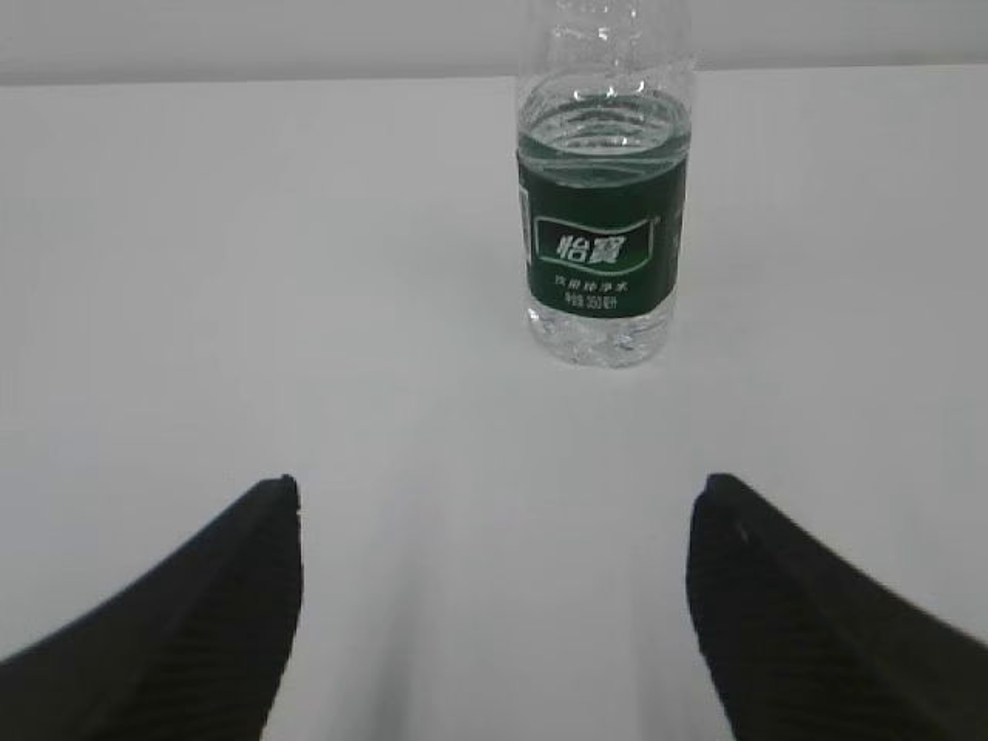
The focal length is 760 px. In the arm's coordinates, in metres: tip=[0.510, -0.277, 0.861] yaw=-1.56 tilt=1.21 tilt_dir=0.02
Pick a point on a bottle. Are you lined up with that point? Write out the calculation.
Bottle: at (605, 232)
Going straight down, the gripper lands at: (500, 732)
Offset right in the image: about 0.040 m
Offset up in the image: about 0.139 m
Image right, in the arm's axes = (cos(yaw), sin(yaw)) = (cos(-1.56), sin(-1.56)) = (0.011, -1.000)
Image up, in the arm's axes = (-sin(yaw), cos(yaw)) = (1.000, 0.011)
Move = offset right * image right + offset up * image up = 0.040 * (0.011, -1.000) + 0.139 * (1.000, 0.011) = (0.139, -0.038) m
New position = tip + move = (0.510, -0.277) + (0.139, -0.038) = (0.649, -0.315) m
Length of the move = sqrt(0.139^2 + (-0.038)^2) = 0.144 m
Lined up (within 0.02 m)? 0.144 >= 0.02, so no
